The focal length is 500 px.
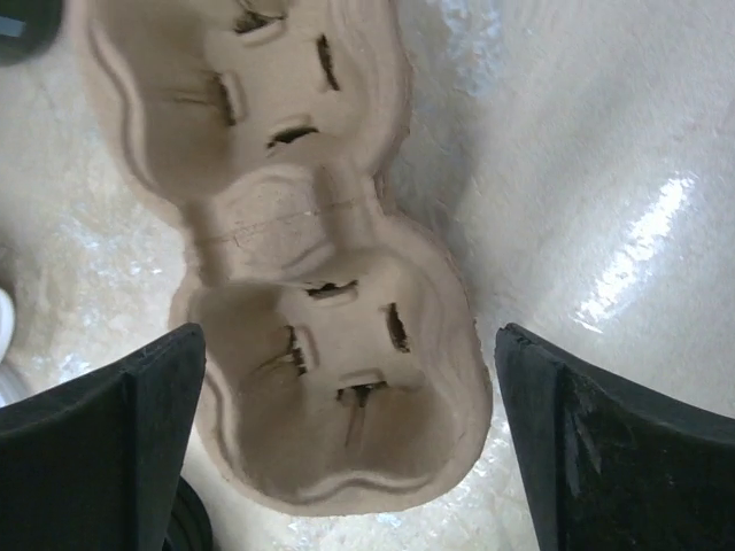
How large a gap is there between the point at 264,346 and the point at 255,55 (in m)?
0.115

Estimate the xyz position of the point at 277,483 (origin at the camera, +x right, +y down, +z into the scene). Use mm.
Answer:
(-33, 77, 182)

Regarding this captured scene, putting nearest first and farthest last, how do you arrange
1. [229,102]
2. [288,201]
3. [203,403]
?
[288,201]
[203,403]
[229,102]

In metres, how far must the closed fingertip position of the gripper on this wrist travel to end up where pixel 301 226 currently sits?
0.038

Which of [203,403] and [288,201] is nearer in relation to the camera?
[288,201]

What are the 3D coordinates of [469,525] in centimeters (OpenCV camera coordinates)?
(5.0, 12.3, 24.4)

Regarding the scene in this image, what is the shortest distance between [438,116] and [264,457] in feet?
0.502

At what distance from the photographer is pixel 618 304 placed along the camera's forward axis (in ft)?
0.688

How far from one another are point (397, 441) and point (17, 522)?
0.138 meters

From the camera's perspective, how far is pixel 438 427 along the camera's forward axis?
0.575 feet

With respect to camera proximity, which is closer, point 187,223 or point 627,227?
point 187,223

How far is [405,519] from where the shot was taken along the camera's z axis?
0.250 m

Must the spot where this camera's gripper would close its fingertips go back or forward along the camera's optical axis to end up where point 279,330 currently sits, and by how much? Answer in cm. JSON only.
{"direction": "forward", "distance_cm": 6.1}

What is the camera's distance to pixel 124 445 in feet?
0.314

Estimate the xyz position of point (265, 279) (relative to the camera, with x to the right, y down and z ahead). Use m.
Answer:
(-0.034, 0.001, 0.166)

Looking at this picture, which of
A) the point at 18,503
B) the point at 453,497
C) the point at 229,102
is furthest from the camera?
the point at 453,497

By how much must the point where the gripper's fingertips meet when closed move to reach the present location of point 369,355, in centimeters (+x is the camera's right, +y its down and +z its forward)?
(0.6, 1.6, 6.1)

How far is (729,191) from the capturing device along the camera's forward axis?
0.194 metres

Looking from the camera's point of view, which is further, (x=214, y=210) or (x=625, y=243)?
(x=625, y=243)

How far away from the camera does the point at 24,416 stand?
7.9 cm

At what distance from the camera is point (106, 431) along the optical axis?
0.089 metres

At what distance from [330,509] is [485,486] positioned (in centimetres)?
9.3

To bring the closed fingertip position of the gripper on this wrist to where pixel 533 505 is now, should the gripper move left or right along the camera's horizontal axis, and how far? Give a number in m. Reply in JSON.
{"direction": "right", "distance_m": 0.046}

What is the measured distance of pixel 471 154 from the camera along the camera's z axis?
21.0 centimetres

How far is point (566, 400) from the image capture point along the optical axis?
10.1cm

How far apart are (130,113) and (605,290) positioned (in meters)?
0.194
